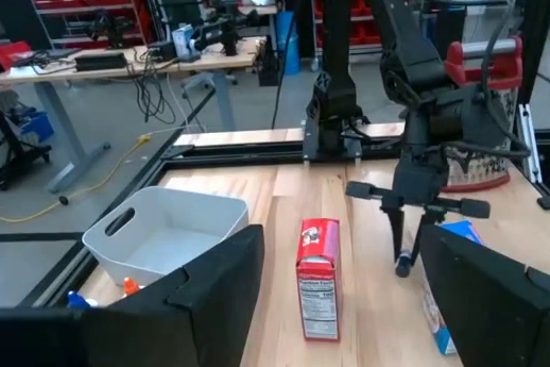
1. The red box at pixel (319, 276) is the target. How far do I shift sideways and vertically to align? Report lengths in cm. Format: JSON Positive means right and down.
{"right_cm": -0.6, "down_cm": 14.0}
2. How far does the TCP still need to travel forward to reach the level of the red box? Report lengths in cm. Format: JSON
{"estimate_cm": 18.2}
